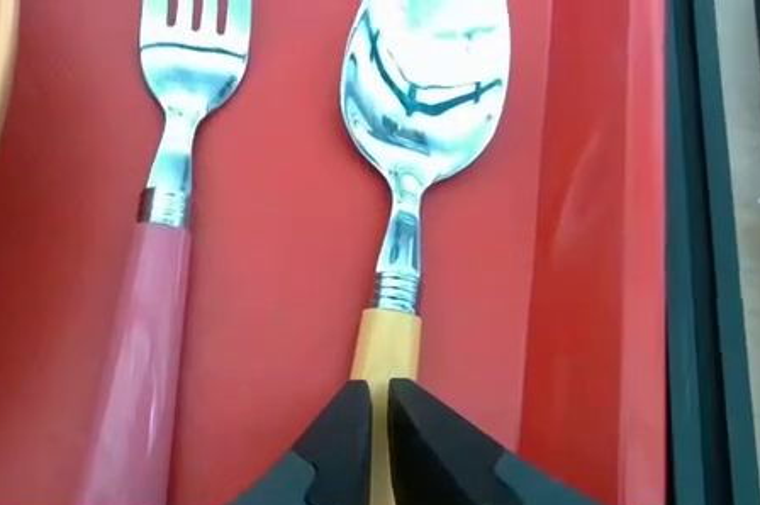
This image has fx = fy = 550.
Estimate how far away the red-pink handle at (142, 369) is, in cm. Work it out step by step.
True size ~ 1.3 cm
Edges: (105, 366), (176, 373)
Size in pixels = sqrt((176 - 105)**2 + (373 - 366)**2) = 71 px
Distance from the camera = focal length * true size / size in pixels = 550 * 1.3 / 71 = 10.1 cm
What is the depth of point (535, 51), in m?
0.140
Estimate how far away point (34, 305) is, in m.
0.106
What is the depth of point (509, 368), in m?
0.117
